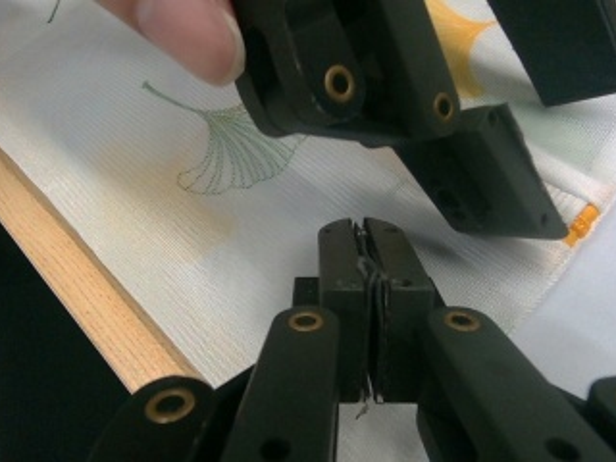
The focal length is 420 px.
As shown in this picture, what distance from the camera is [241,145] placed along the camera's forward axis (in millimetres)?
134

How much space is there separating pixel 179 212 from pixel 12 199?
0.293 feet

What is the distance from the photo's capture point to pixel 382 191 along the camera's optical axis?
121 millimetres

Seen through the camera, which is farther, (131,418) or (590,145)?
(590,145)

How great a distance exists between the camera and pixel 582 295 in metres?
0.103

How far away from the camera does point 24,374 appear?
19.2 cm

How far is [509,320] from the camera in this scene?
10.1 cm

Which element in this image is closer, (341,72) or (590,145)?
(341,72)

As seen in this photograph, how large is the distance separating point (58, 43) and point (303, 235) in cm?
13.4

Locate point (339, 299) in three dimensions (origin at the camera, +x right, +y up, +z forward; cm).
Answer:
(0.5, -1.1, 7.0)

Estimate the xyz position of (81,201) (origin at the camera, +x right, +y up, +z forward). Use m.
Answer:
(-0.073, 0.010, 0.137)

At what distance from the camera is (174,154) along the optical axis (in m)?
0.137

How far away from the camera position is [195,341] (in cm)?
11.6

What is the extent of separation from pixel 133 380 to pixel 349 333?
0.091 meters

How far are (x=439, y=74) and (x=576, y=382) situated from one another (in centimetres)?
7.8

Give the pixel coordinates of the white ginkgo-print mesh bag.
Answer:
(156, 191)

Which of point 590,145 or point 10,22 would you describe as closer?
point 590,145

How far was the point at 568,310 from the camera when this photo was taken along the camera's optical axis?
0.102 m
